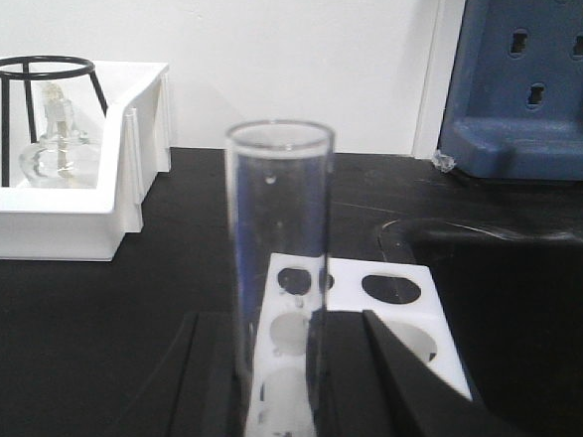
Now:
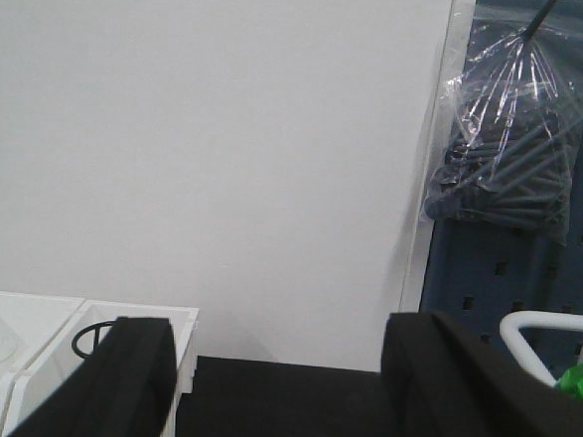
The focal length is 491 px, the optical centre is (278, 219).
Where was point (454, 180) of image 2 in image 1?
out of view
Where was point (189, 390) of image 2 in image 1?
[165, 169]
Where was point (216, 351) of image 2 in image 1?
[198, 141]
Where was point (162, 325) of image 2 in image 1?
on the gripper
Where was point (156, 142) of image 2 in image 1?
out of view
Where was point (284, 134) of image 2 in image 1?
out of view
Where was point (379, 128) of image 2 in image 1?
out of view
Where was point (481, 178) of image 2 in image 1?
out of view
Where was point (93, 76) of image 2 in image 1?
out of view
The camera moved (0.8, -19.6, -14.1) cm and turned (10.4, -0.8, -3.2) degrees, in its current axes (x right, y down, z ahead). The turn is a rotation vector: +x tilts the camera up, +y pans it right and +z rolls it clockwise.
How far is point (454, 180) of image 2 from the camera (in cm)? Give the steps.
In image 1: out of view, so can't triangulate
Depth by eye ≈ 59.3 cm
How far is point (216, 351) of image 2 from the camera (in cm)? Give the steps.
In image 1: (198, 141)
Lens distortion: small
Without the rotation = (198, 141) rotated by (-10.4, 0.8, 3.2) degrees = (208, 227)
Parallax in y = 227 - 351 = -124 px
Pixels from centre = 227 - 219 = 8 px
Depth = (focal length · move down - pixels from centre · move ahead) / parallax = (491 · (-19.6) - 8 · (-14.1)) / (-124) = (-9623.6 - (-112.8)) / (-124) = -9510.8 / (-124) = 76.7 cm
